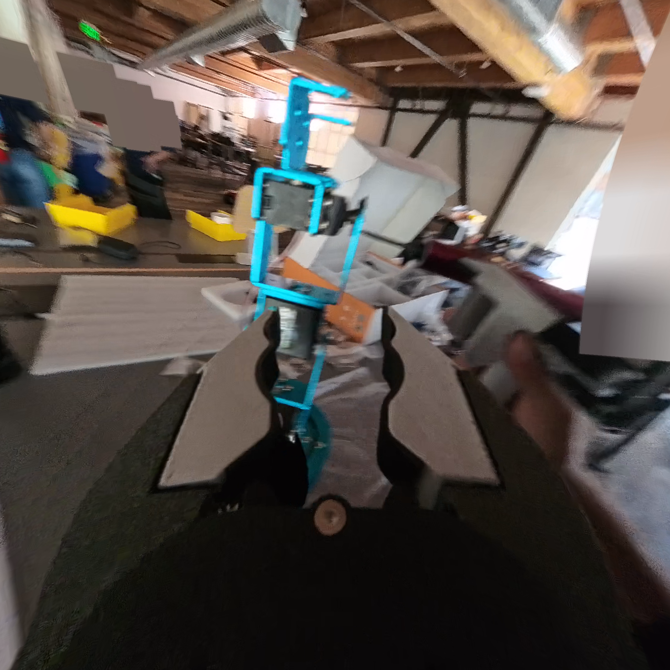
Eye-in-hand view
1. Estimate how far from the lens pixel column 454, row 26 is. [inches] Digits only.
170.7
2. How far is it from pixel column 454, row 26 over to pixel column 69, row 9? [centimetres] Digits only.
657.0
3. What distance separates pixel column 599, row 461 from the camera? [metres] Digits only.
2.061
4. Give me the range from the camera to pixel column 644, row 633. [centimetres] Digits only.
18.8
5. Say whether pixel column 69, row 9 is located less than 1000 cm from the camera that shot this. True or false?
true
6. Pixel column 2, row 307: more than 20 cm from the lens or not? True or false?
true
